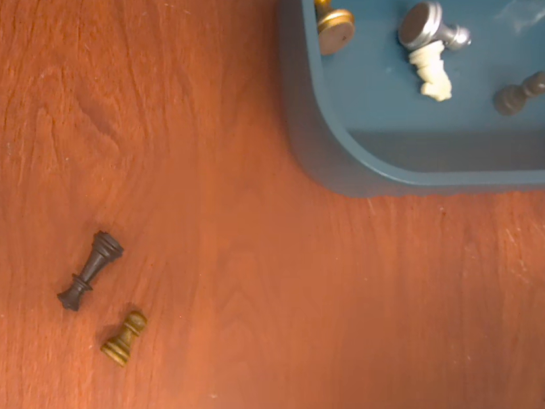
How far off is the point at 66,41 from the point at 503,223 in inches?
11.18

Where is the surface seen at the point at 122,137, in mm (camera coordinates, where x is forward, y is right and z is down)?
(248, -88, -37)

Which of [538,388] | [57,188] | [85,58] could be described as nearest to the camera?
[57,188]

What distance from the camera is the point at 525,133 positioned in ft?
1.057

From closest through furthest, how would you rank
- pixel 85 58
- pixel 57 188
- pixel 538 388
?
pixel 57 188 < pixel 85 58 < pixel 538 388

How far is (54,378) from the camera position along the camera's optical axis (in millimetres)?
209

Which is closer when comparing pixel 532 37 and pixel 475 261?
pixel 475 261

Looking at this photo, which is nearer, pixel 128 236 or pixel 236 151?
pixel 128 236

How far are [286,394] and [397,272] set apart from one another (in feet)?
0.316

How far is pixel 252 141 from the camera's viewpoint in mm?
272

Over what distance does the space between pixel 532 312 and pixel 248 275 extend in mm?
175

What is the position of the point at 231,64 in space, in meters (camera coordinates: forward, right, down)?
(0.277, -0.028, -0.078)

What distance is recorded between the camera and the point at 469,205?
0.308 m

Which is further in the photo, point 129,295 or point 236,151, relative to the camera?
point 236,151

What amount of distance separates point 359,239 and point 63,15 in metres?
0.216

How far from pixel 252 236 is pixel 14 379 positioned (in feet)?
0.496

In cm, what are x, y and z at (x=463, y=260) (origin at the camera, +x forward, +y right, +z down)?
(30.0, 11.0, 3.4)

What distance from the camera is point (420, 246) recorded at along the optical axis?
0.967ft

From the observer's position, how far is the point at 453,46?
1.037 feet

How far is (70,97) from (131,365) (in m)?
0.148

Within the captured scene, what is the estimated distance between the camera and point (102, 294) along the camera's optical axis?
226 mm

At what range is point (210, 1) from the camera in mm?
281

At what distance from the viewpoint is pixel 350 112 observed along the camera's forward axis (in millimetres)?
290
